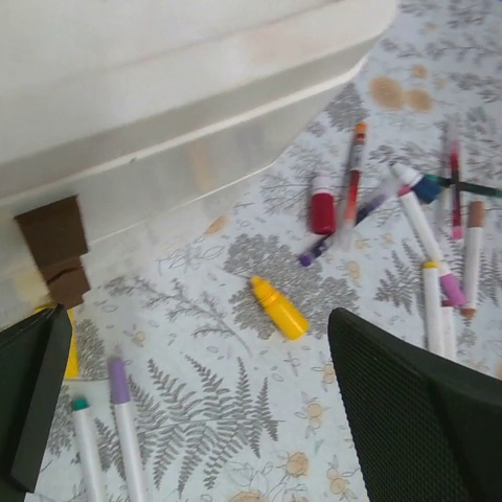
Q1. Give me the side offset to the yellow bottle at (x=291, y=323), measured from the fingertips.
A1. Just about 74mm right.

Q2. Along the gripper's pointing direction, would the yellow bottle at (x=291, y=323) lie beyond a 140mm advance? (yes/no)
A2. no

